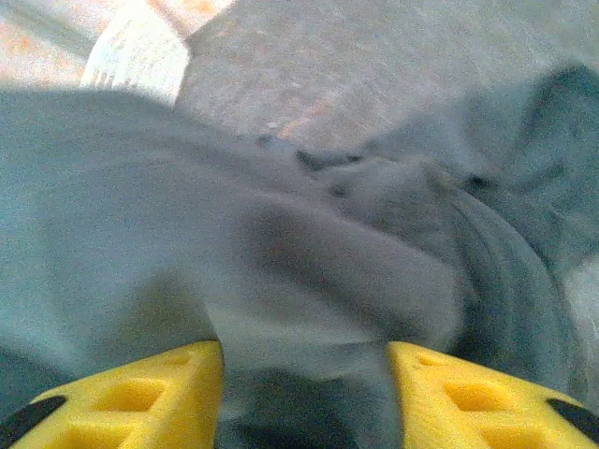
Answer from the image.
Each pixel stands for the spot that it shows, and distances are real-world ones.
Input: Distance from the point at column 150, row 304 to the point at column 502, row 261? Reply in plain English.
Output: That's roughly 6.3 in.
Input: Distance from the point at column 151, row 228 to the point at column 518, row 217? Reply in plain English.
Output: That's roughly 7.1 in.
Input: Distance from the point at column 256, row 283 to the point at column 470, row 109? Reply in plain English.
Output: That's roughly 7.1 in.
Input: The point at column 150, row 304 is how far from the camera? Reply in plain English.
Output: 3.3 in or so.
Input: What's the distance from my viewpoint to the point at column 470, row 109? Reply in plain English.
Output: 8.2 in or so.
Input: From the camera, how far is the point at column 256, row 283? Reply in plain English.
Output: Around 3.3 in.
